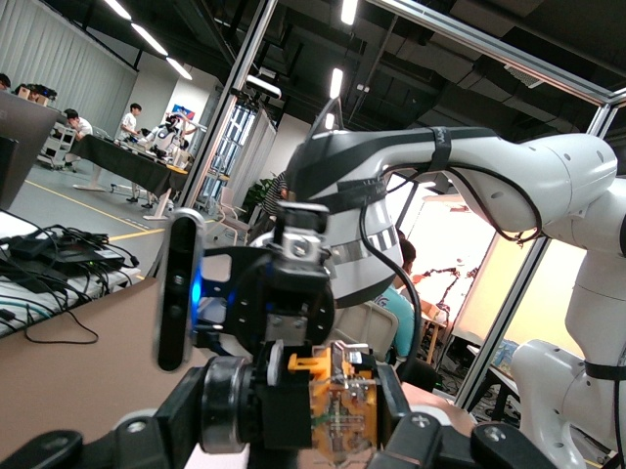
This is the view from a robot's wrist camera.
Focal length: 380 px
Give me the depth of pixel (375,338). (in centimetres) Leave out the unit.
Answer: 184
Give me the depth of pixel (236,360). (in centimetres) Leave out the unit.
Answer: 15
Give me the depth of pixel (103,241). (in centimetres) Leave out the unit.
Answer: 128
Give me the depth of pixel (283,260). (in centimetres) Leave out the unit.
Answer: 18
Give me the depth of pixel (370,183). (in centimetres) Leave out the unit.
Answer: 43
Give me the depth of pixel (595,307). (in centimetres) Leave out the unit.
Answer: 59
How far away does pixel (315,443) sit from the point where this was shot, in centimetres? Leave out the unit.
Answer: 13
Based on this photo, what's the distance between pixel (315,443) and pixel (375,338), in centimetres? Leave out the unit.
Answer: 178
